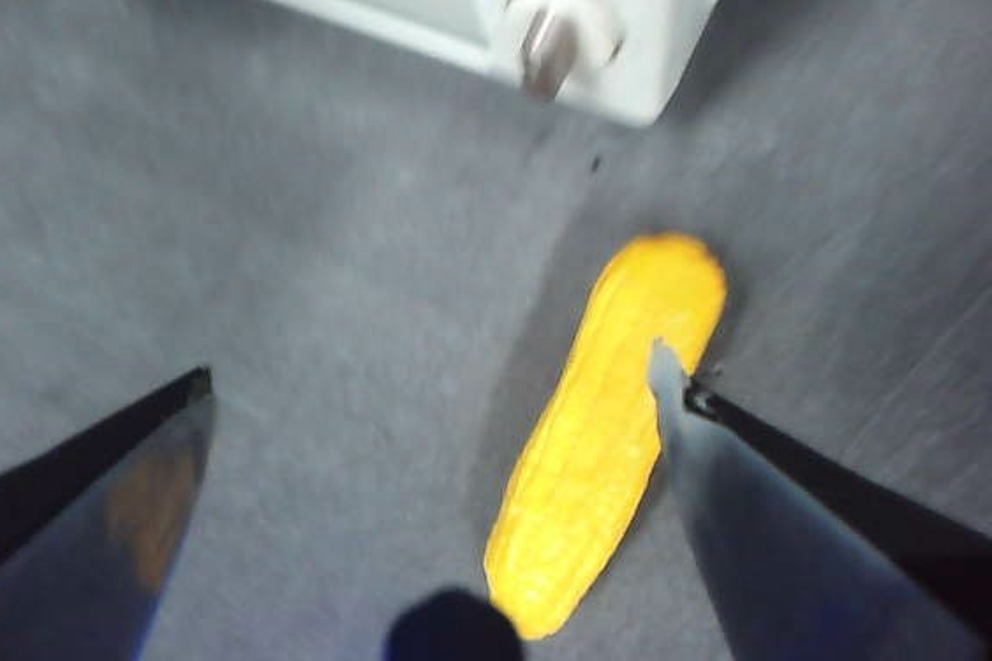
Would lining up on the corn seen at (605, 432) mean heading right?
Yes
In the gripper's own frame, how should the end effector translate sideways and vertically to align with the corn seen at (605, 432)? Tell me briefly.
It's 2.0 inches to the right and 2.8 inches down.
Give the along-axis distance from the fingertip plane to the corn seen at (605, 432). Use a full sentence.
Moving straight along its axis, the tool tip reaches the level of the corn seen at (605, 432) after 3.5 inches.
